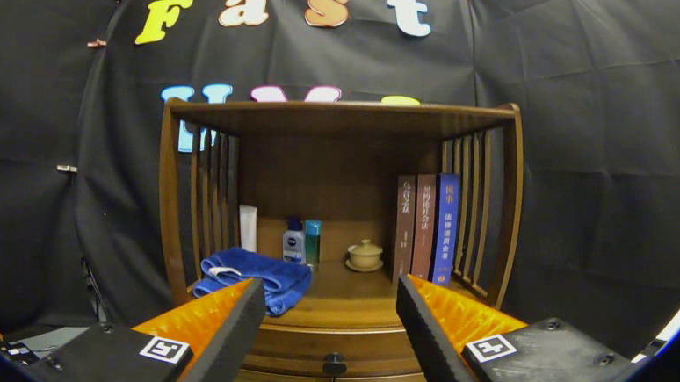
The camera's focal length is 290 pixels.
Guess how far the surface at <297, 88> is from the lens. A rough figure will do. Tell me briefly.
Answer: 108 centimetres.
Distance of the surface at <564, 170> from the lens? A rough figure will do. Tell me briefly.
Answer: Roughly 76 centimetres.
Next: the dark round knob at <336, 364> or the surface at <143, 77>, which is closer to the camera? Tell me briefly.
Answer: The dark round knob at <336, 364>, it seems.
